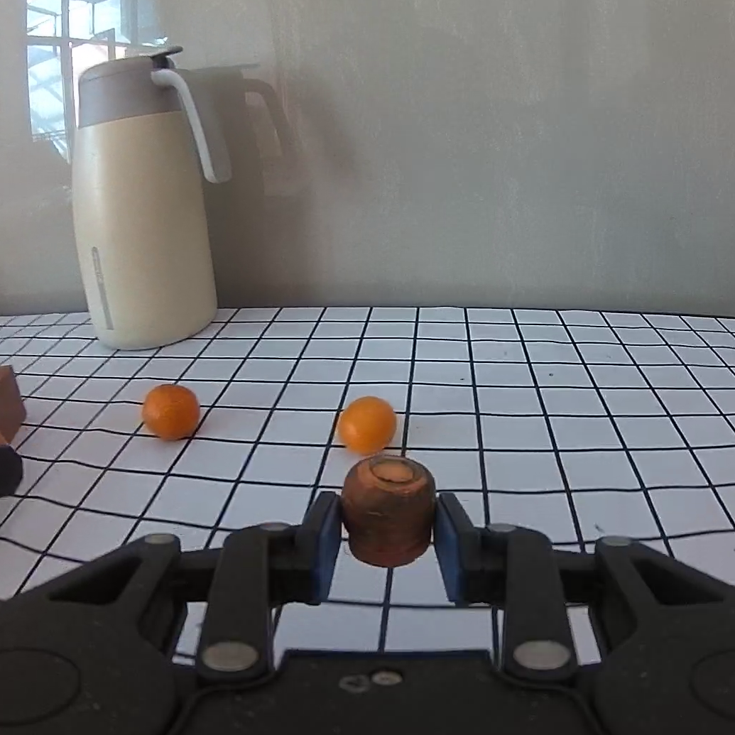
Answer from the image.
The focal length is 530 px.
If the round orange at pixel [366, 425] gets picked up only if it is not farther from the camera than the brown carrot stub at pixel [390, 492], does the round orange at pixel [366, 425] get picked up?
Answer: No
Is the claim 'the brown carrot stub is nearer the camera than the round orange at pixel [366, 425]' false?
Answer: No
